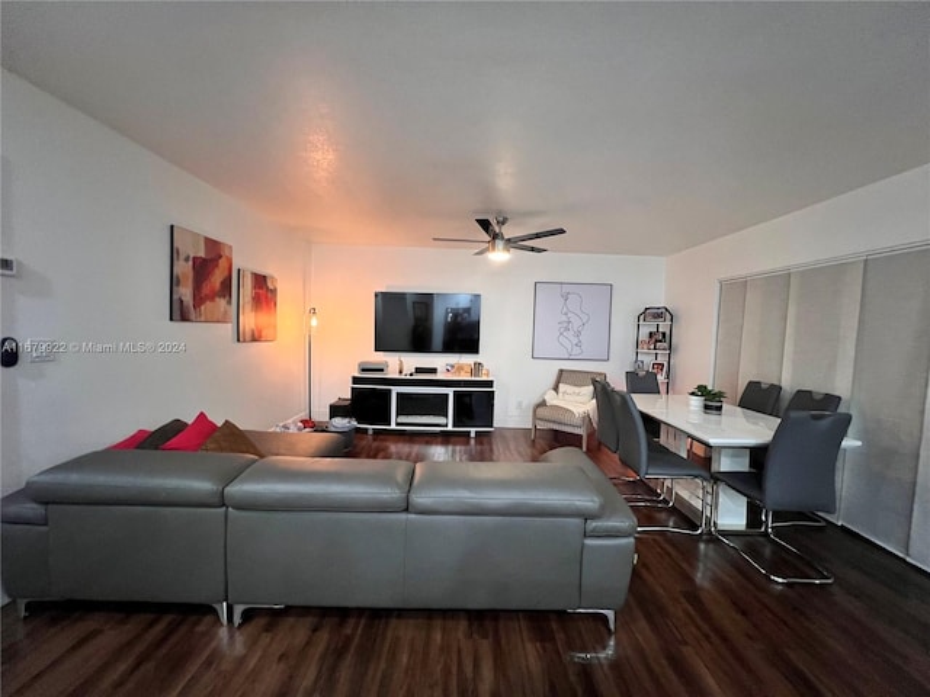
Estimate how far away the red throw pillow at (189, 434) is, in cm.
231.8
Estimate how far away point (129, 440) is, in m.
2.254
